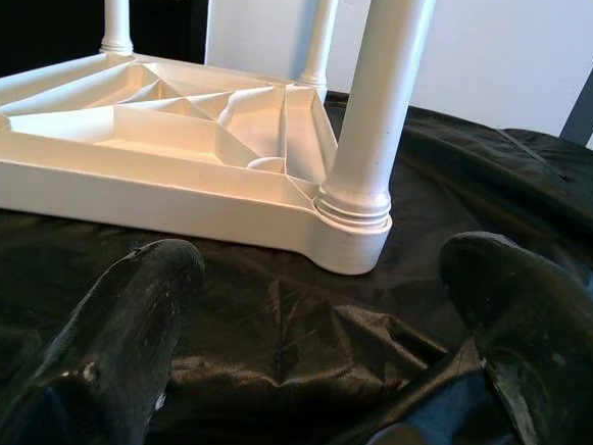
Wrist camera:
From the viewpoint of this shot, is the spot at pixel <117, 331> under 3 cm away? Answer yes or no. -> No.
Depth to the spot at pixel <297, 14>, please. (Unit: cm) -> Estimated at 78.5 cm.
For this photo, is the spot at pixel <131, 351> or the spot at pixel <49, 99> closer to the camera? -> The spot at pixel <131, 351>, it seems.
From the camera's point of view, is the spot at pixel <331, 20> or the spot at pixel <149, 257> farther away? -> The spot at pixel <331, 20>.
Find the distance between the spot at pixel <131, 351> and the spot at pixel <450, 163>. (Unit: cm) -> About 49.8 cm, straight-line.
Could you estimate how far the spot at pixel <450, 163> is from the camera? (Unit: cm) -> The spot at pixel <450, 163> sits about 50.4 cm away.
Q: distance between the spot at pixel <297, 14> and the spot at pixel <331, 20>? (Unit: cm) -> I get 16.5 cm.
